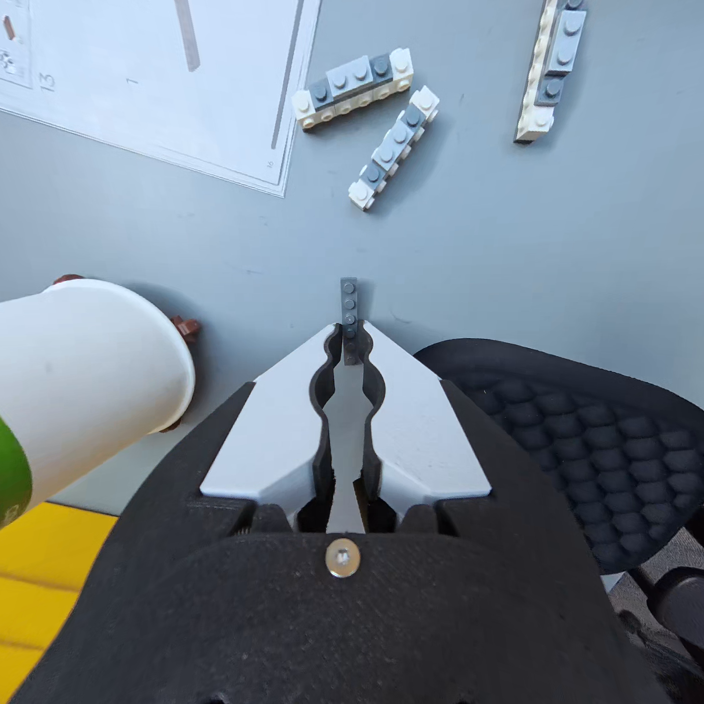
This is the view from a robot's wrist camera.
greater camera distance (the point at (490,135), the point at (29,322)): The point at (490,135)
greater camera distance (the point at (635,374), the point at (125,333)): The point at (635,374)
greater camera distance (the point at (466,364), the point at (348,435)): The point at (348,435)
